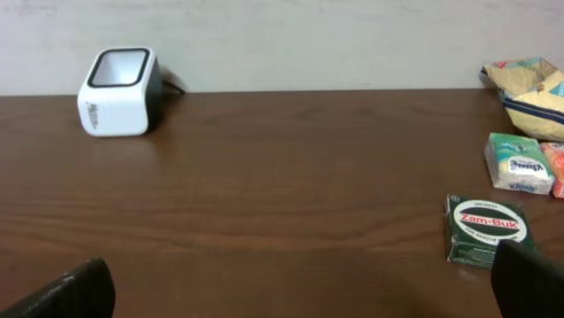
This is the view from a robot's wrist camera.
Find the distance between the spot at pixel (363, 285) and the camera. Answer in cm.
29.3 cm
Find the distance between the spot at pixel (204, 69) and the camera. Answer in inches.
23.9 in
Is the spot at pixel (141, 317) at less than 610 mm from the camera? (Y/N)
Y
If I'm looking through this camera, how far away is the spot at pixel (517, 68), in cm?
51.2 cm
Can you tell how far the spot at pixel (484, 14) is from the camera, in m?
0.542 m
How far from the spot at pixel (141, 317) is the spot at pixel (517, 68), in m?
0.554 m
